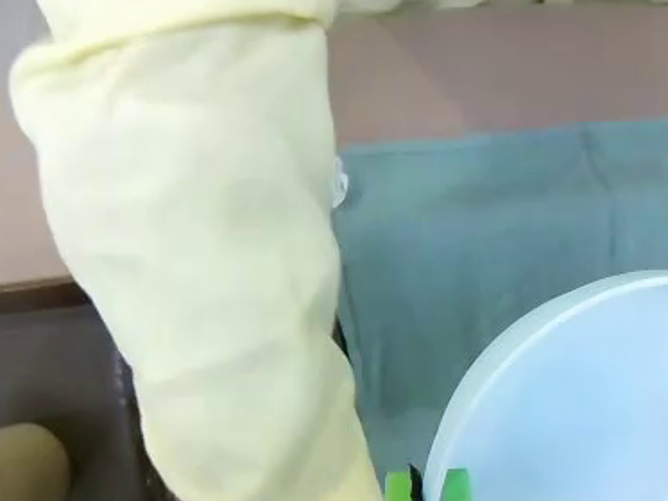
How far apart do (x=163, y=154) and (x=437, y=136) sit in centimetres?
26.8

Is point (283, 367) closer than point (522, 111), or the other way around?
point (283, 367)

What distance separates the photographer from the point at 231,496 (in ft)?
0.82

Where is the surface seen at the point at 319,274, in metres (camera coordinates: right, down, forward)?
(-0.006, 0.009, 0.253)

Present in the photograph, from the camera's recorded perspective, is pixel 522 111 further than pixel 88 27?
Yes

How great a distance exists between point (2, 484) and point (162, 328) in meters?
0.18

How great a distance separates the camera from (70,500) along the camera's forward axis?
418 millimetres

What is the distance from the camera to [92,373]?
425 mm

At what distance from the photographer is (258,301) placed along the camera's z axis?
23.9cm

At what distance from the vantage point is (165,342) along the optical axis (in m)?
0.24

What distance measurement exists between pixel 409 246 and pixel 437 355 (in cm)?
7.7

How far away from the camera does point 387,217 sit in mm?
433

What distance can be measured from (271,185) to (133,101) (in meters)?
0.06

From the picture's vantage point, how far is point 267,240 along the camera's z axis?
241mm

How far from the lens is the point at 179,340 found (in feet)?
0.78

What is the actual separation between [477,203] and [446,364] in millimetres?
113

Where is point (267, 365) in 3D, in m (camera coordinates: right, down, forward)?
(-0.025, 0.043, 0.242)

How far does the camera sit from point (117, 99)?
0.22 metres

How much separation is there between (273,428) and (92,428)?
0.775 feet

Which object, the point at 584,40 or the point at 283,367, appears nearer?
the point at 283,367

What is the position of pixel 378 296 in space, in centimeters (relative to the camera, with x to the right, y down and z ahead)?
(3.0, 3.0, 43.1)
